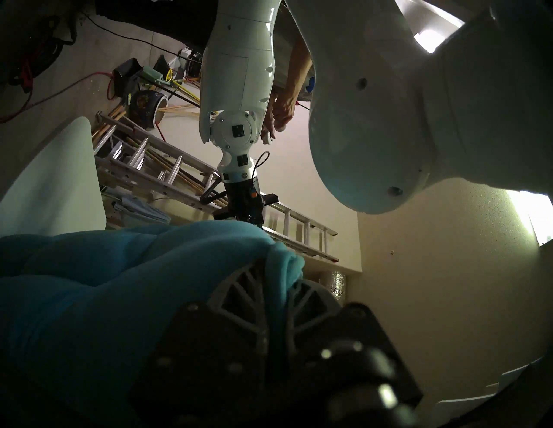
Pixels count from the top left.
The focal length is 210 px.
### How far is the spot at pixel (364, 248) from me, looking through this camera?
2.74m

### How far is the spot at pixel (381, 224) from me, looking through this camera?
2.62m

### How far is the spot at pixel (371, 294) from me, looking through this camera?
2.37m

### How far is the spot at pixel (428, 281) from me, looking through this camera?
1.84m

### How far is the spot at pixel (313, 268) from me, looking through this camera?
2.63m

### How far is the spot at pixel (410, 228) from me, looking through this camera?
2.22m

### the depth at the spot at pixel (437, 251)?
1.86m

